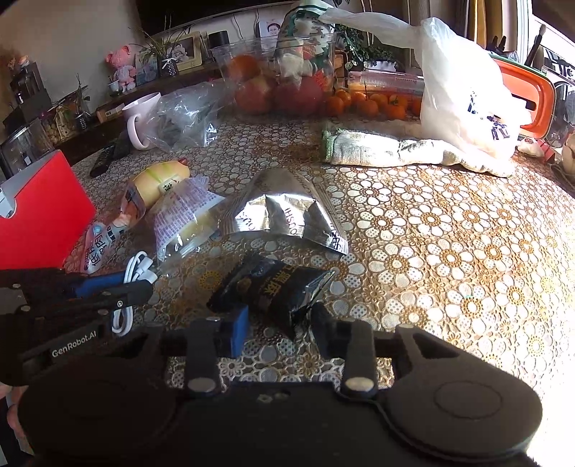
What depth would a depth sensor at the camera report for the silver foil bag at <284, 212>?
199 millimetres.
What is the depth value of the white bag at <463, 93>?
227 millimetres.
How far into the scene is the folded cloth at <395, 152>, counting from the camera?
282 millimetres.
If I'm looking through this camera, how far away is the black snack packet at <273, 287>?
145 millimetres.
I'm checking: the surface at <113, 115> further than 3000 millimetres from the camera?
No.
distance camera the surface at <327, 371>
146 millimetres.
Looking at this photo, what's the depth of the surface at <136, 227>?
269 millimetres.
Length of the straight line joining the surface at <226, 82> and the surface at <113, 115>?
1614 millimetres.
